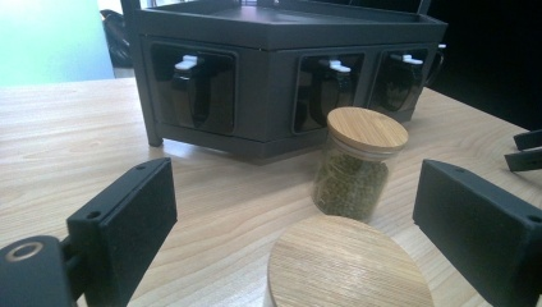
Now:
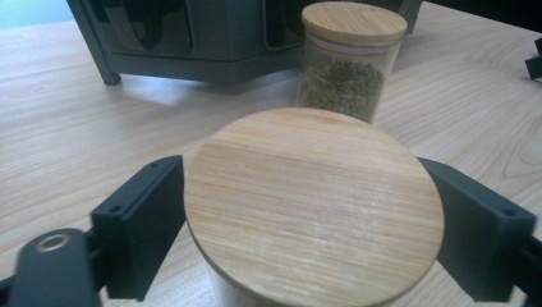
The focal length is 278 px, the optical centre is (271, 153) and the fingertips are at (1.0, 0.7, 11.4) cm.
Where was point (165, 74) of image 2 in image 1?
[205, 144]
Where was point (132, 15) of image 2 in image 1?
[191, 100]
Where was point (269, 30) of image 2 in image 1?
[296, 120]
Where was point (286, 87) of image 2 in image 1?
[304, 162]
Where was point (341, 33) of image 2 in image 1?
[359, 142]
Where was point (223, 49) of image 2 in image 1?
[258, 132]
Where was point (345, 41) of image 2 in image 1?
[361, 148]
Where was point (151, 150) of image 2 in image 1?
[192, 213]
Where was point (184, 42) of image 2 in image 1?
[228, 125]
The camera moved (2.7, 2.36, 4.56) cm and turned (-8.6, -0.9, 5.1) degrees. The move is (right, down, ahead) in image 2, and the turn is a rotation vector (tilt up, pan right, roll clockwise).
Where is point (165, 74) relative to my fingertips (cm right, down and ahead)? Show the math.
Same point in image 1: (205, 144)
Lens distortion: small
With the camera's turn undone = (205, 144) rotated by (8.6, 0.9, -5.1) degrees = (206, 108)
Parallax in x = 206 - 165 = 41 px
Pixels from centre = 206 - 271 = -65 px
Depth = (focal length * move right - pixels from centre * move ahead) / parallax = (278 * 2.7 - (-65) * 4.56) / 41 = (750.6 - (-296.4)) / 41 = 1047 / 41 = 25.5 cm
Right of the camera = (x - centre x) * depth / focal length = (165 - 271) * 25.5 / 278 = -9.7 cm
Down from the camera = (y - centre y) * depth / focal length = (74 - 153) * 25.5 / 278 = -7.2 cm
From the fingertips = (right, down, depth) - fingertips = (-9.7, -7.2, 25.5) - (1.0, 0.7, 11.4) = (-10.7, -7.9, 14.1) cm
Between the fingers? no
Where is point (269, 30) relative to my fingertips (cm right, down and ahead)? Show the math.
Same point in image 1: (296, 120)
Lens distortion: small
With the camera's turn undone = (296, 120) rotated by (8.6, 0.9, -5.1) degrees = (296, 74)
Parallax in y = 74 - 30 = 44 px
Pixels from centre = 74 - 153 = -79 px
Depth = (focal length * move down - pixels from centre * move ahead) / parallax = (278 * 2.36 - (-79) * 4.56) / 44 = (656.08 - (-360.24)) / 44 = 1016.32 / 44 = 23.1 cm
Right of the camera = (x - centre x) * depth / focal length = (269 - 271) * 23.1 / 278 = -0.2 cm
Down from the camera = (y - centre y) * depth / focal length = (30 - 153) * 23.1 / 278 = -10.2 cm
From the fingertips = (right, down, depth) - fingertips = (-0.2, -10.2, 23.1) - (1.0, 0.7, 11.4) = (-1.2, -10.9, 11.7) cm
Between the fingers? no
